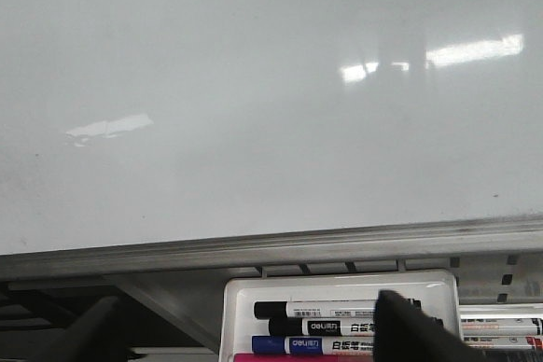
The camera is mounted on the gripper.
Question: Find the gripper displacement, left-right and up-down in the camera view, that aligns it with the marker tray located at (338, 330).
Answer: right by 8.2 cm, down by 17.4 cm

Question: How far must I push the gripper forward so the fingertips line up with the marker tray located at (338, 330)?
Answer: about 23.7 cm

